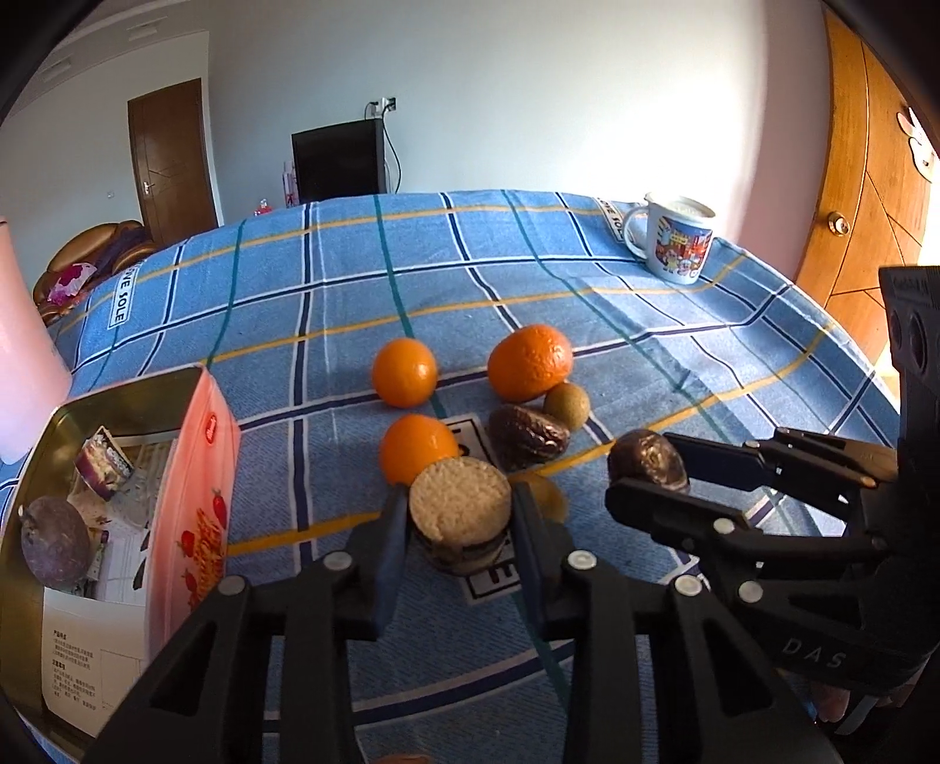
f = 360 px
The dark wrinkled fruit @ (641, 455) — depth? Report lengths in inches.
4.8 inches
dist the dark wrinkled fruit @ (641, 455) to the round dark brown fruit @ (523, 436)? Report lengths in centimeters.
4.9 centimeters
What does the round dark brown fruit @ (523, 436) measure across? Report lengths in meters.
0.031 meters
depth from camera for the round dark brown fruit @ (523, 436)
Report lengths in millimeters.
147 millimeters
